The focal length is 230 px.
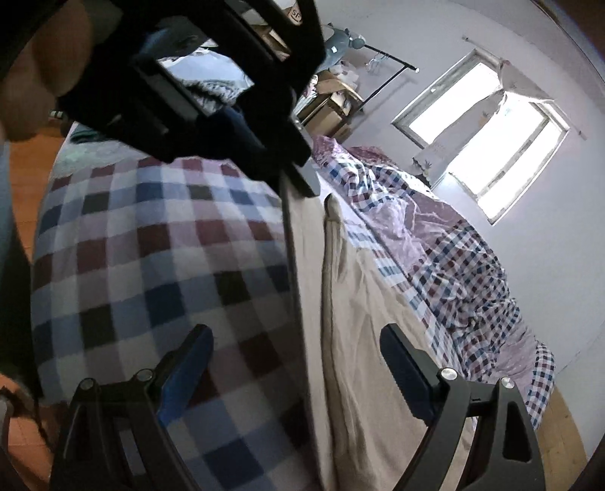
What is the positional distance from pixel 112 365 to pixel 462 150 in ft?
5.106

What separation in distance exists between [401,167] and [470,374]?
1245mm

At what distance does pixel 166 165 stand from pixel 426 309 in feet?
2.140

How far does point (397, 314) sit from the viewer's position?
29.2cm

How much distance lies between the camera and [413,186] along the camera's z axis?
892 millimetres

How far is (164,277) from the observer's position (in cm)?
12.9

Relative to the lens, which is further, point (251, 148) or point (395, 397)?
point (395, 397)

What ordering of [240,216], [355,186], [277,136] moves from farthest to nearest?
[355,186]
[240,216]
[277,136]

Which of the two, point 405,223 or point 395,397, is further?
point 405,223

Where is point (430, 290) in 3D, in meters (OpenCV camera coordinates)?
(0.410, 0.087, 0.636)

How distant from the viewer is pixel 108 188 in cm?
13.9

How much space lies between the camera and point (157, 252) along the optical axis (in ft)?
0.445

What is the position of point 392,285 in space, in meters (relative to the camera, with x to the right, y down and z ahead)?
(0.199, 0.048, 0.464)

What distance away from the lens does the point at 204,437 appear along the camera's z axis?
83 millimetres

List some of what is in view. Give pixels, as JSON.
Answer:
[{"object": "clothes rail", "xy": [404, 64]}]

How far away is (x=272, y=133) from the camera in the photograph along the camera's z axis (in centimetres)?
8.6

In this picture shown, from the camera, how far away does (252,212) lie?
22.3cm

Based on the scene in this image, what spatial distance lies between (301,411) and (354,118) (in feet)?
5.945
